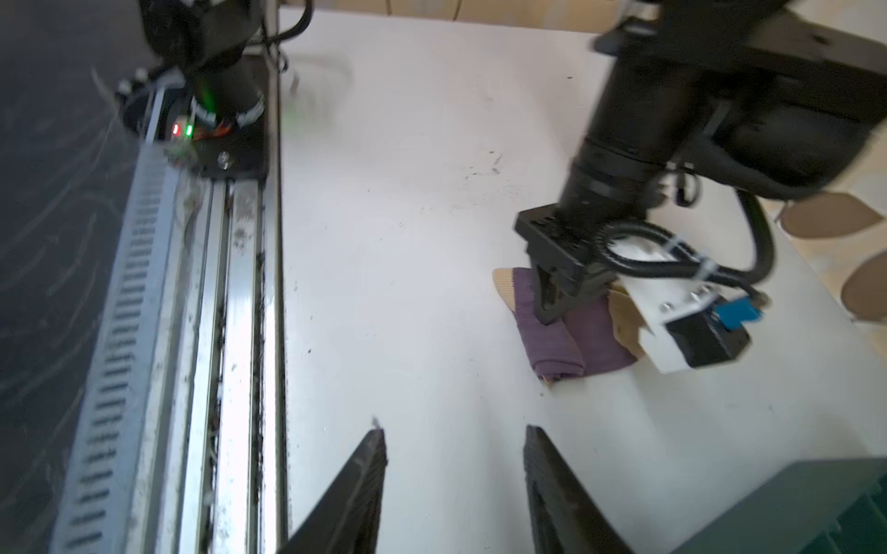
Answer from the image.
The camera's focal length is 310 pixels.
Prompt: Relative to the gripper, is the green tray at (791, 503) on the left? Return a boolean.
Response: false

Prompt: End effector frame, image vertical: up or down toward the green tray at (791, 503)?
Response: down

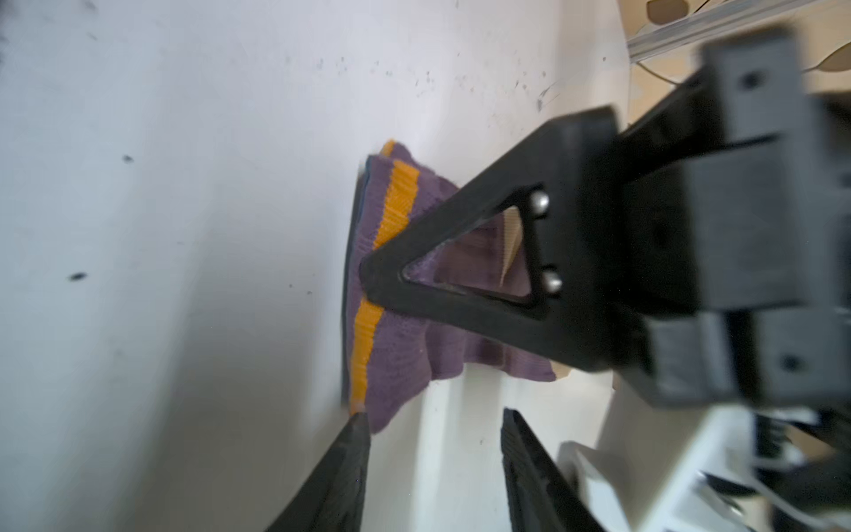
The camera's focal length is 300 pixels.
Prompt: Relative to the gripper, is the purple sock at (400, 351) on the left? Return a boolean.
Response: true

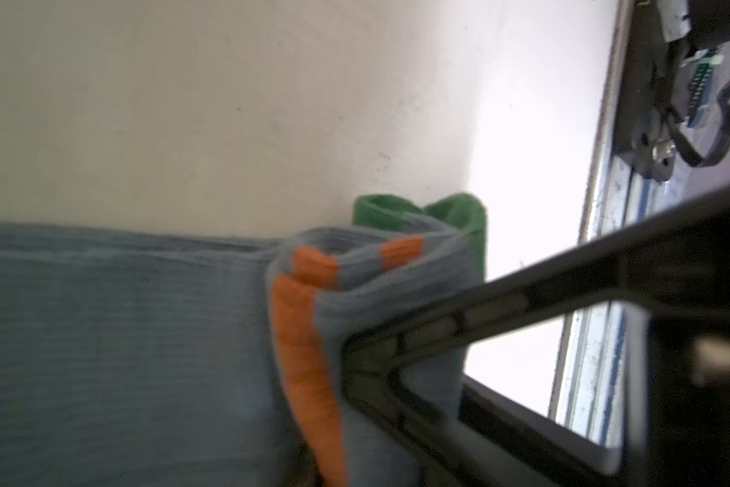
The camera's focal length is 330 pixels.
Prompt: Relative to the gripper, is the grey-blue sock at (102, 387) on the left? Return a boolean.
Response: true

